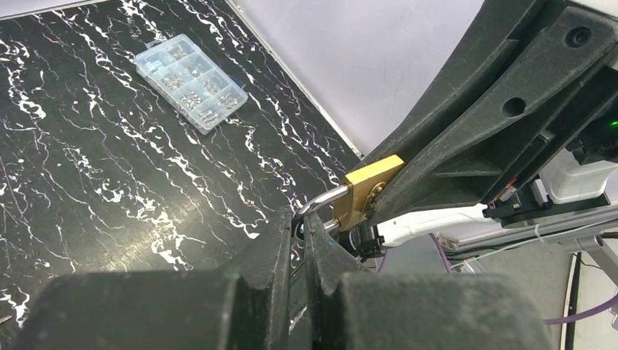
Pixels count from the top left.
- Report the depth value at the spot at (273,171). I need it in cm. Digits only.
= 71.8
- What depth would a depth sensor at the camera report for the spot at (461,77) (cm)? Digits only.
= 15.0
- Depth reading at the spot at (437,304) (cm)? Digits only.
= 3.1
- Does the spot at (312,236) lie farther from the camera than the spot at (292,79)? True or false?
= False
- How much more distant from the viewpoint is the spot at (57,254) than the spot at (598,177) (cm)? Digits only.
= 13.1
